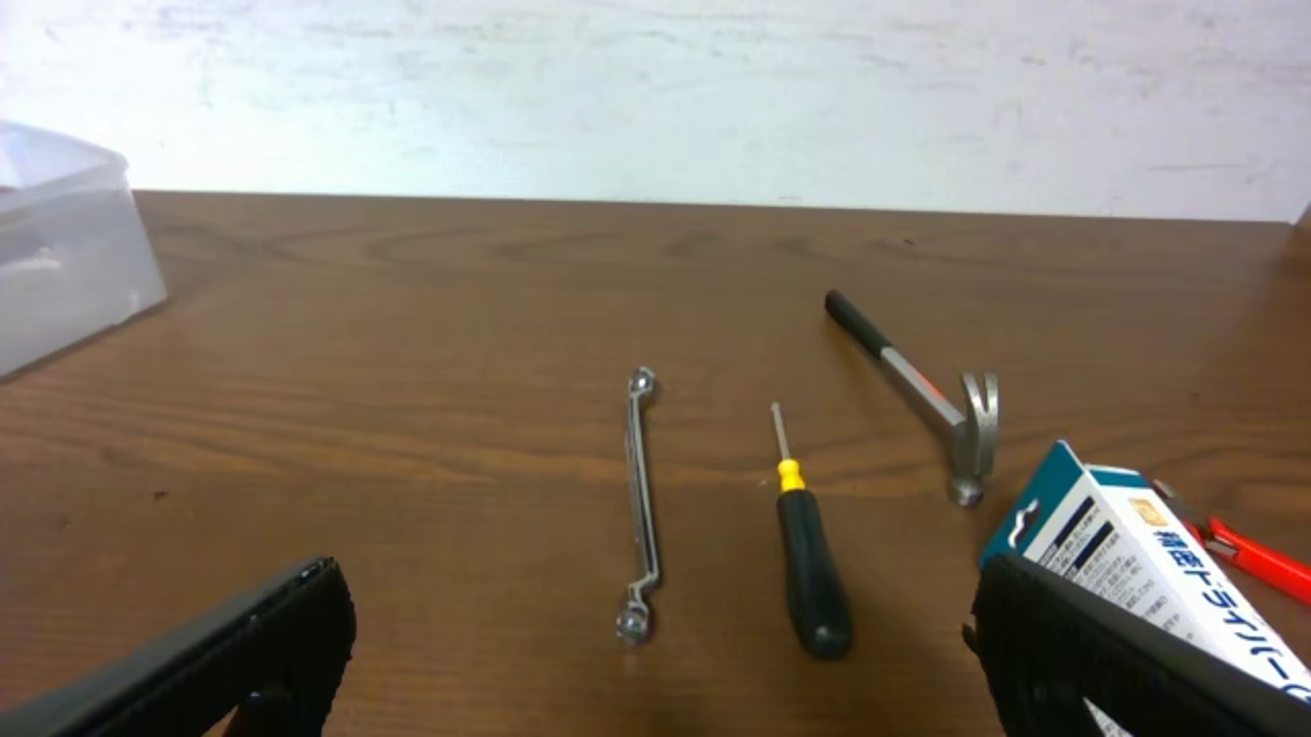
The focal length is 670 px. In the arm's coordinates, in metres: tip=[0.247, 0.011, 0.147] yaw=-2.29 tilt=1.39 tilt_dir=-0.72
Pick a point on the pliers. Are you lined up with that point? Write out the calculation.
Pliers: at (1250, 551)
Where the gripper would land if lowered vertically: below the image
Error right in the image ≈ 0.260 m
Error up in the image ≈ 0.132 m
Image right, in the arm's axes = (cos(yaw), sin(yaw)) = (cos(-2.29), sin(-2.29)) = (-0.659, -0.752)
Image up, in the arm's axes = (-sin(yaw), cos(yaw)) = (0.752, -0.659)
Move = error right × image right + error up × image up = 0.260 × (-0.659, -0.752) + 0.132 × (0.752, -0.659) = (-0.072, -0.283) m
Goal = tip + move = (0.247, 0.011) + (-0.072, -0.283) = (0.175, -0.272) m
Length of the move = √((-0.072)² + (-0.283)²) = 0.292 m
Lined up (within 0.02 m)? 0.292 ≥ 0.02, so no
